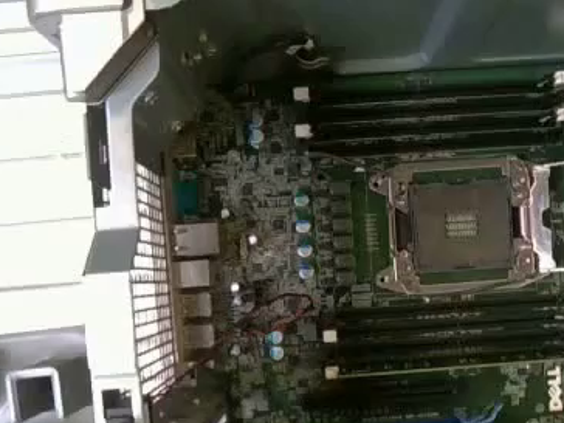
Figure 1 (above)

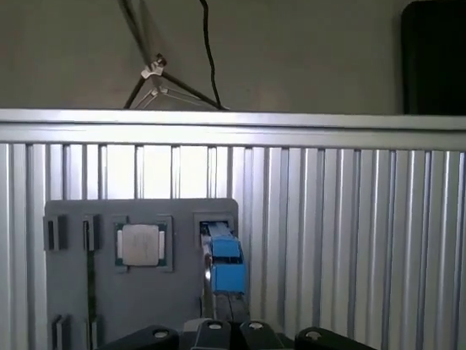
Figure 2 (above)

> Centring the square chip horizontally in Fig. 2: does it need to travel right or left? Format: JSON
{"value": "right"}
